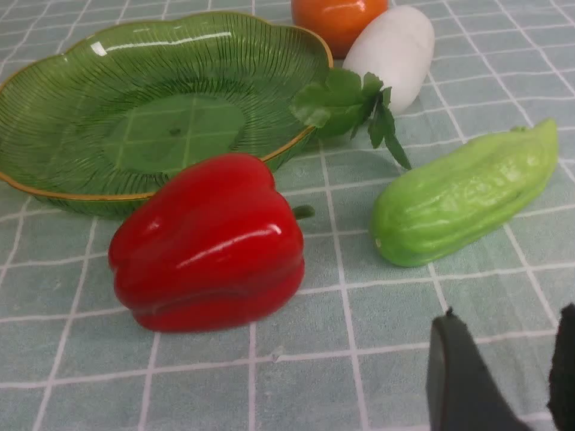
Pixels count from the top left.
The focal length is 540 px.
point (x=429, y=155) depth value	0.360m.
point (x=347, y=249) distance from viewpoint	0.302m.
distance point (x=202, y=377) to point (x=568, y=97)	0.322m.
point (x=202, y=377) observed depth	0.252m.
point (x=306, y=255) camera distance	0.302m.
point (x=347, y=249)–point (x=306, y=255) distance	0.023m.
